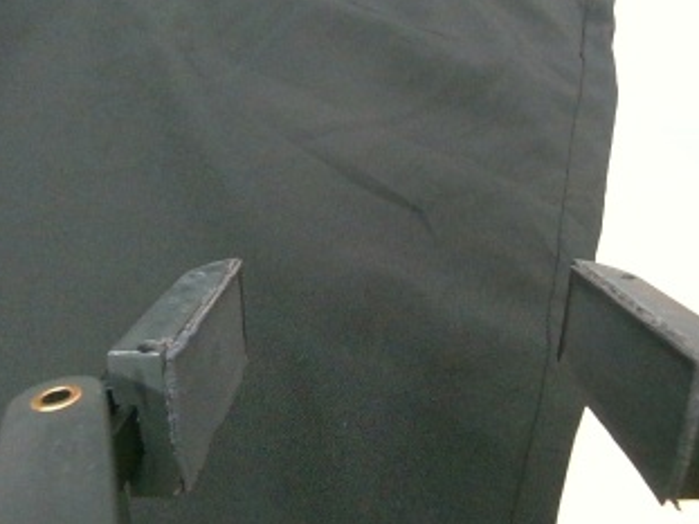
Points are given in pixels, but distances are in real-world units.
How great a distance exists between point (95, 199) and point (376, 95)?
0.109m

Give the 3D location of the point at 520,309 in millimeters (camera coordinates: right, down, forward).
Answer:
(54, 15, 154)

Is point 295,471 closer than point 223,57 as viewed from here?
Yes

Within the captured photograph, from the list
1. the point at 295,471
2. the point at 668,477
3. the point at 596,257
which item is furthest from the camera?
the point at 596,257

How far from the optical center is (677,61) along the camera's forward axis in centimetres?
22.7

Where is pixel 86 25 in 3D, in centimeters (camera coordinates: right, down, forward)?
(-10.5, -9.5, 19.6)

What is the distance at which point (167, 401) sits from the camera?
0.067 meters

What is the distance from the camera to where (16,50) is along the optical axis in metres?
0.189

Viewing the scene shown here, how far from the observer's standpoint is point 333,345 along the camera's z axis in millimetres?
144

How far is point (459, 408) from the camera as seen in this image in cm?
13.8

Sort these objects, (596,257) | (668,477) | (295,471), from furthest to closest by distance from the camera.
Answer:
(596,257), (295,471), (668,477)

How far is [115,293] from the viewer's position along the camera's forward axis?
0.481 feet

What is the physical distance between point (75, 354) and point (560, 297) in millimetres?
148

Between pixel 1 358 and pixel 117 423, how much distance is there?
96 millimetres

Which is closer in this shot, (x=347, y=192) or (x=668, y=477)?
(x=668, y=477)

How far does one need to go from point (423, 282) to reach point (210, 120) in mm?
99

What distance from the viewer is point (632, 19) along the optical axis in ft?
0.793

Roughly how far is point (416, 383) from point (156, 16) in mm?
178

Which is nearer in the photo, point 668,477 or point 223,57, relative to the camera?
point 668,477

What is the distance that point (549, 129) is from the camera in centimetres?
19.3

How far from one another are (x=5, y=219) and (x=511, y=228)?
166 millimetres

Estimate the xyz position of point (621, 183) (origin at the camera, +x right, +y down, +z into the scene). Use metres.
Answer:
(0.106, -0.031, 0.186)

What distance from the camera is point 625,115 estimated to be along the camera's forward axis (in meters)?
0.205
